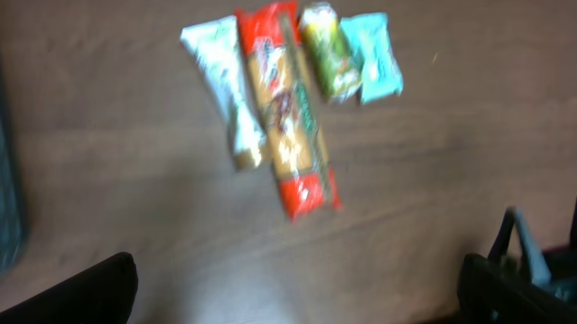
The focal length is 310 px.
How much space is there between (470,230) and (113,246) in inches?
22.87

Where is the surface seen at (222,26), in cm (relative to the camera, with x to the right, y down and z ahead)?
(-9.2, -18.7, 42.2)

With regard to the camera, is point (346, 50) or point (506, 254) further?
point (346, 50)

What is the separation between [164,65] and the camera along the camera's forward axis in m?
0.426

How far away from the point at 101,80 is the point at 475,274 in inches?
18.32

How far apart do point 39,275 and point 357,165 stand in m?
0.464

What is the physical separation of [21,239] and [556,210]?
88.7 cm

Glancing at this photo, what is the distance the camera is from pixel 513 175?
22.33 inches

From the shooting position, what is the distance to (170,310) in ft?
1.402

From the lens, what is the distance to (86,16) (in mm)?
404

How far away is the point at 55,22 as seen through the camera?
396mm

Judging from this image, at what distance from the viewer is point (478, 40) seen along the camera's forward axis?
1.807ft

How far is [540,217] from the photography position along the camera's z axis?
58.2cm

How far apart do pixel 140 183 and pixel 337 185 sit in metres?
0.289

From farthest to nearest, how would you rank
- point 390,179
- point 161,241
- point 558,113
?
point 558,113 > point 390,179 > point 161,241

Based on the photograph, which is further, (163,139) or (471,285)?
(163,139)

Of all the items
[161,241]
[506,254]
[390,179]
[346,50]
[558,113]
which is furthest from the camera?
[558,113]

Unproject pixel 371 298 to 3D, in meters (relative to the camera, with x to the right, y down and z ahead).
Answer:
(0.137, 0.225, 0.499)

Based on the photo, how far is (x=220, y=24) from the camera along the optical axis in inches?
16.66

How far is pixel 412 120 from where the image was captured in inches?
20.36

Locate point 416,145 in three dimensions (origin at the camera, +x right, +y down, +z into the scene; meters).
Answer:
(0.220, -0.029, 0.519)

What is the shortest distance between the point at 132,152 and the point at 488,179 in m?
0.598
